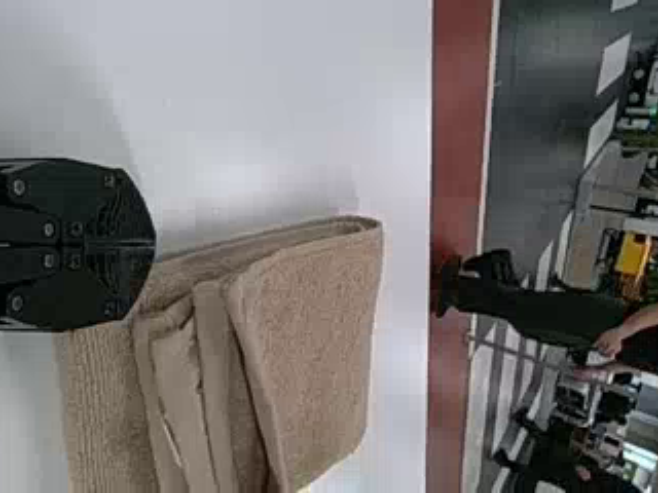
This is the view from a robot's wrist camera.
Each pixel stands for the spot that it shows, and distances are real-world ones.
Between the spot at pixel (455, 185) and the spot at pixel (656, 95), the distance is 7.1 meters.
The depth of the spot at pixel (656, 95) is 7.6 meters.
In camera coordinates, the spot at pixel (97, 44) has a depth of 0.2 meters.
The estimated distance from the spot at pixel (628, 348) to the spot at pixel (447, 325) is 1.3 meters.
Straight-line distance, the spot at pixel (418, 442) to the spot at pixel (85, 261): 0.6 meters.
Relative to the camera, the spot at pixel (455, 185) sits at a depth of 2.7 meters.
